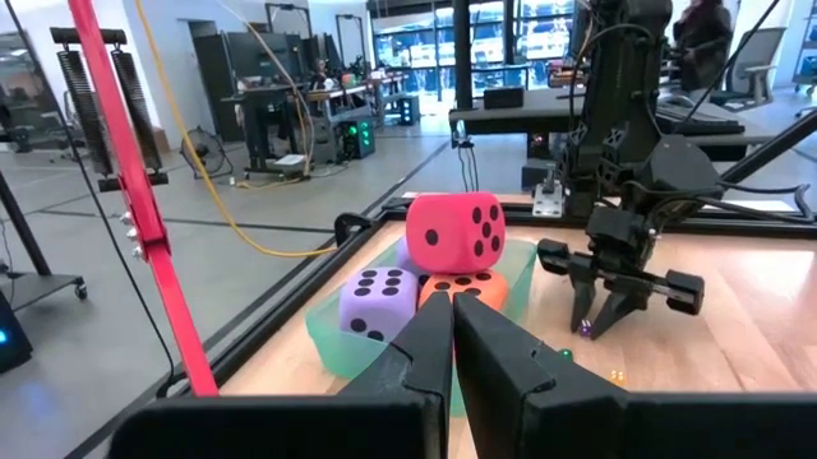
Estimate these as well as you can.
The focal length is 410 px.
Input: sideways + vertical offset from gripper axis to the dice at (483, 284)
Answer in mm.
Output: right by 59 mm and down by 131 mm
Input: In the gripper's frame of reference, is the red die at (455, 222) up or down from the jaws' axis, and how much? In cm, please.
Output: down by 7.0 cm
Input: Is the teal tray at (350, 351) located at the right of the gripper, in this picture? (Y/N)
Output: N
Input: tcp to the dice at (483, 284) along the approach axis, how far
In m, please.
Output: 0.269 m
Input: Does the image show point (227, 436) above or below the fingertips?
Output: below
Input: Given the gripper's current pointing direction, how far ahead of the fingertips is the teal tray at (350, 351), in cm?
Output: 23.0 cm
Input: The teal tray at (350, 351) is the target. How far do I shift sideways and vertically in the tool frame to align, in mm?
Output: left by 69 mm and down by 181 mm
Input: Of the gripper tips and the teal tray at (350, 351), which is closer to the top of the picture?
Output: the gripper tips
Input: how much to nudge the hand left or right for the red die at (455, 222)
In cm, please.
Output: right by 3.0 cm
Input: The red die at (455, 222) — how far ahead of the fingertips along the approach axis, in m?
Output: 0.281 m
